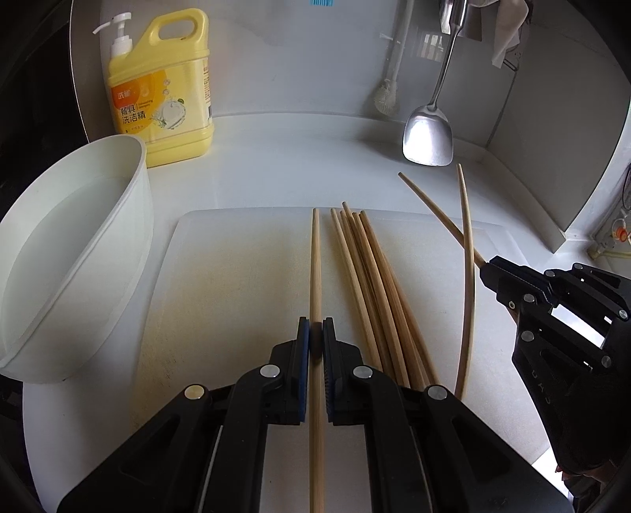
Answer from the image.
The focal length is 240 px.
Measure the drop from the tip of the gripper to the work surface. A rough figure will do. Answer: Around 3 cm
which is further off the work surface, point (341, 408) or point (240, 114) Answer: Point (341, 408)
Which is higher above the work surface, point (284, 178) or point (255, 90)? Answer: Point (255, 90)
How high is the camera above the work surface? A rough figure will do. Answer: Around 15 cm
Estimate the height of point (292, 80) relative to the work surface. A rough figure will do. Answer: Around 9 cm
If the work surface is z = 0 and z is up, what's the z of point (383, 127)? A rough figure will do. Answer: Around 3 cm
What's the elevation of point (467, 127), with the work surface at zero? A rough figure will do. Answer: Around 7 cm
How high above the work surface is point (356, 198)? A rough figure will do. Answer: Around 0 cm
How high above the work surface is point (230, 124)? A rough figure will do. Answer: Around 2 cm
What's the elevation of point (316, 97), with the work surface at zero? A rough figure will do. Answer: Around 6 cm
